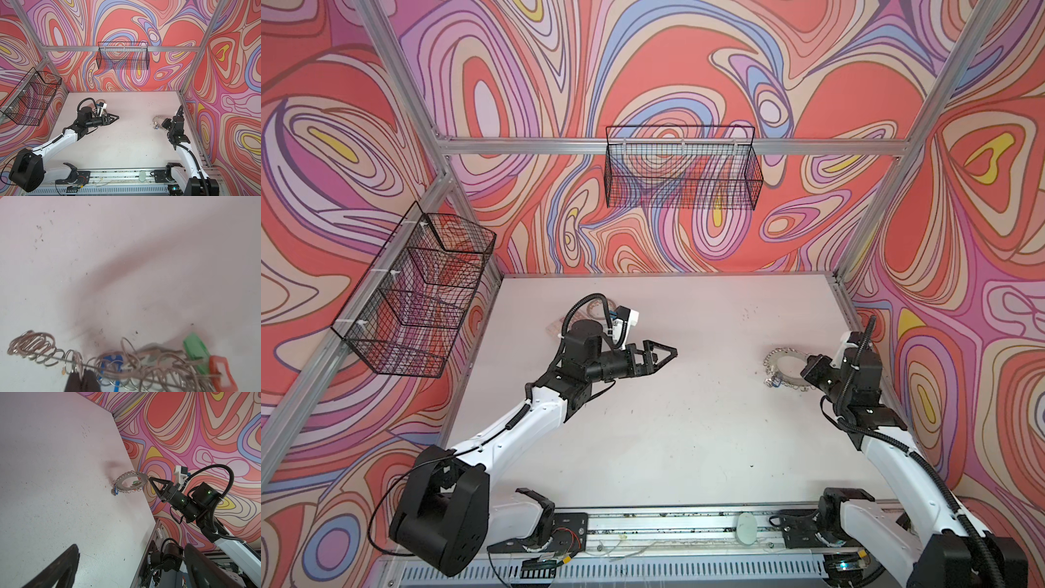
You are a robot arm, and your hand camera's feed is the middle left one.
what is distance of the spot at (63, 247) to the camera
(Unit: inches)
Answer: 12.2
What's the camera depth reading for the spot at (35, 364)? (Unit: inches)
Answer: 10.6
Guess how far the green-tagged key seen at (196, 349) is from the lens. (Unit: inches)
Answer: 8.8
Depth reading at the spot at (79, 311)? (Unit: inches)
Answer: 10.7
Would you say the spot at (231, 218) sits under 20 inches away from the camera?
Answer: Yes
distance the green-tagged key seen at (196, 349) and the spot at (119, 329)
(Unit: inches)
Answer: 3.0
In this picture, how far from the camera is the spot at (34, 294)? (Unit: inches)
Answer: 11.9
